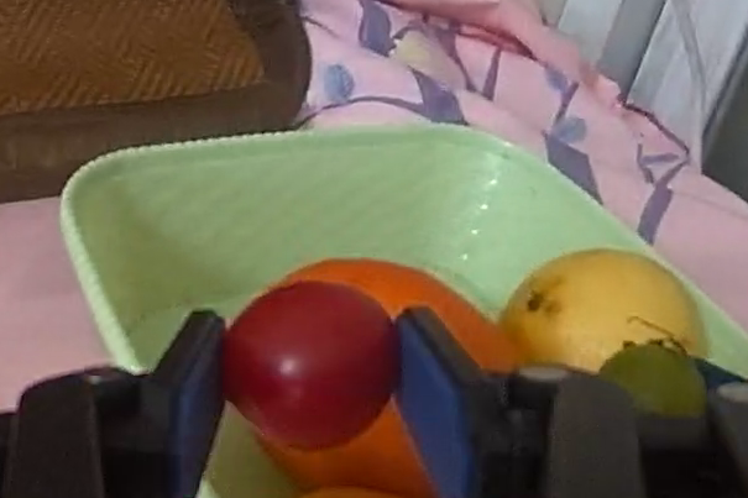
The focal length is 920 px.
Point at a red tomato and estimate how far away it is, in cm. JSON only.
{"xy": [309, 362], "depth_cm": 12.5}
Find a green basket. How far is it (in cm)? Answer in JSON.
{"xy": [425, 171], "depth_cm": 32.8}
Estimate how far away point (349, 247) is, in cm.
31.9
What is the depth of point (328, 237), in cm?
31.5
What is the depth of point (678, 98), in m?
0.561
